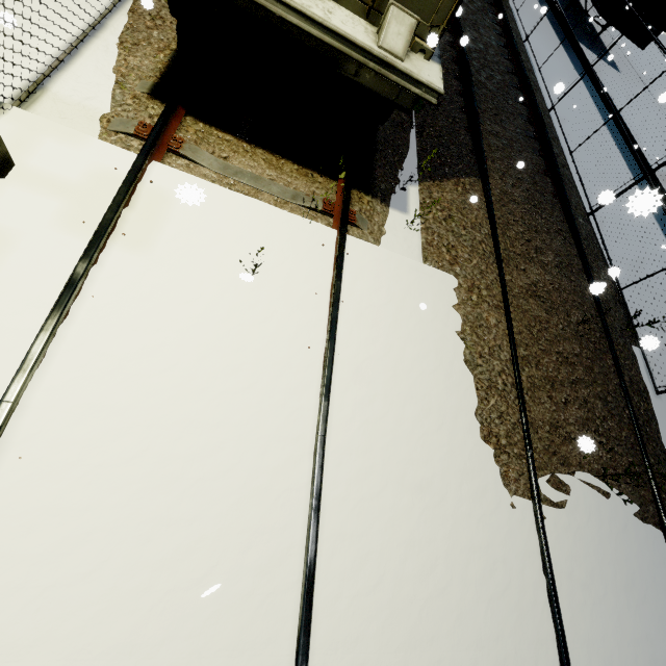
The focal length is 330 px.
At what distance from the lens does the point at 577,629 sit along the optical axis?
304 cm

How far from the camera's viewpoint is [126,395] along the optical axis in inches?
94.4

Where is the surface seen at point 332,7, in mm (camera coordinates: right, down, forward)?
(-5, -2905, 2975)

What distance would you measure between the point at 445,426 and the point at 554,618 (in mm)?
1826

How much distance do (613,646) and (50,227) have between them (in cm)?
619

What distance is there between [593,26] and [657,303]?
1929cm

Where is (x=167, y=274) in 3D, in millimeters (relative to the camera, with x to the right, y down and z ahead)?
(-1444, -511, 2896)

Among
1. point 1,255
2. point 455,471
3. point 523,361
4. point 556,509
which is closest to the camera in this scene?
point 1,255

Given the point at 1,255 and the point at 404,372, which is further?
the point at 404,372

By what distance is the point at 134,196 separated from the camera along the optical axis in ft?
10.1

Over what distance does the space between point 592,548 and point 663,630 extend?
3.38 feet

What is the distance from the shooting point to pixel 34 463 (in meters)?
2.07

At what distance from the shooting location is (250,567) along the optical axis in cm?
227

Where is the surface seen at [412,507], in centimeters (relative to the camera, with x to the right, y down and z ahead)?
(69, 152, 289)

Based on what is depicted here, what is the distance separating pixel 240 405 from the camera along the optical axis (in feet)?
8.81

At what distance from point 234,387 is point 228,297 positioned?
84cm

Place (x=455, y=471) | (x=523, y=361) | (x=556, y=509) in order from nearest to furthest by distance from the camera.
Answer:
(x=455, y=471)
(x=556, y=509)
(x=523, y=361)

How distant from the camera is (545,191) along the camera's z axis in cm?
658

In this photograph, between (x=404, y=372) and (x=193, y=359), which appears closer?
(x=193, y=359)

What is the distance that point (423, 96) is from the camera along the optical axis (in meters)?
3.22

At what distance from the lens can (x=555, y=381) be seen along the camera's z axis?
4.28m

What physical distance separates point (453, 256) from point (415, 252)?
1.74ft

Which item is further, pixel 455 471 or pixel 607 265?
pixel 607 265
